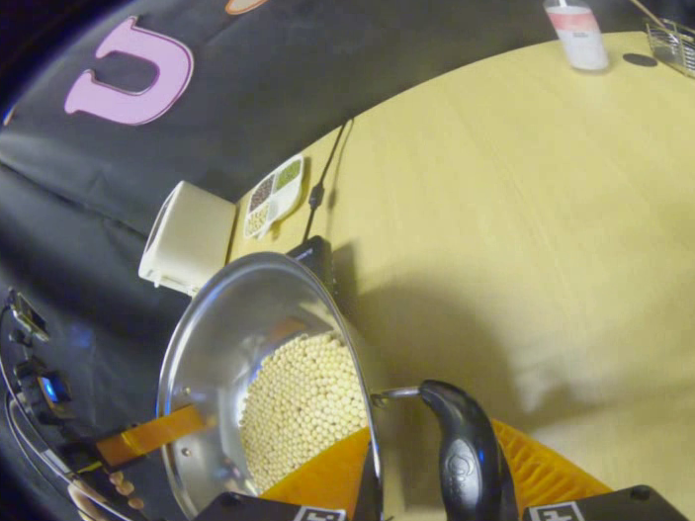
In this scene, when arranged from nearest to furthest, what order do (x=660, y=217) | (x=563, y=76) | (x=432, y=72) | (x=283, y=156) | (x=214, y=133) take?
(x=660, y=217)
(x=563, y=76)
(x=432, y=72)
(x=214, y=133)
(x=283, y=156)

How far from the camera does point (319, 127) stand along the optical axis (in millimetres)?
559

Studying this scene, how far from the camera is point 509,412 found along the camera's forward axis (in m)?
0.197

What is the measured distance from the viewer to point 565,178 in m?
0.243

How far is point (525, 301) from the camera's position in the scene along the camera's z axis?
22.8 cm

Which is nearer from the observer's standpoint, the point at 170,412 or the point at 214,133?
the point at 170,412

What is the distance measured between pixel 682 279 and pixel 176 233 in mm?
705

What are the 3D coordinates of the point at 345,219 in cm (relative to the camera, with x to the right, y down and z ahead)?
(-0.4, -6.2, 43.1)

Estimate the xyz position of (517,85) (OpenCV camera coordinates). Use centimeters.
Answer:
(21.0, -29.2, 33.6)

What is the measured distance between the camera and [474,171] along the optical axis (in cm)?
32.1

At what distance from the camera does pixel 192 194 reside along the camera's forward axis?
0.599 meters

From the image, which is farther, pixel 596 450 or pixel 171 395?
pixel 171 395

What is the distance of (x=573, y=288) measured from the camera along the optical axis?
202 millimetres

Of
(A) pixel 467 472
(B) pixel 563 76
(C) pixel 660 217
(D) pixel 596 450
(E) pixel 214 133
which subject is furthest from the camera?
(E) pixel 214 133

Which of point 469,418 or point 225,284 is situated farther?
point 225,284

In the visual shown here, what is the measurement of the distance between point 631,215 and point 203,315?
0.401 m

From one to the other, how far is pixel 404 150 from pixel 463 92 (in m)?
0.147

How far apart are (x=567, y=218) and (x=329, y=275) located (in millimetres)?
245

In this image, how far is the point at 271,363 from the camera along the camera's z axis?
26.2 cm

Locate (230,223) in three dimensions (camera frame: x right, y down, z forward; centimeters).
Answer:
(-25.9, -9.5, 66.2)

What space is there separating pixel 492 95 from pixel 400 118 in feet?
0.496

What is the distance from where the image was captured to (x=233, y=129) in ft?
1.738

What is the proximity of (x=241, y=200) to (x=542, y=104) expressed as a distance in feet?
2.053
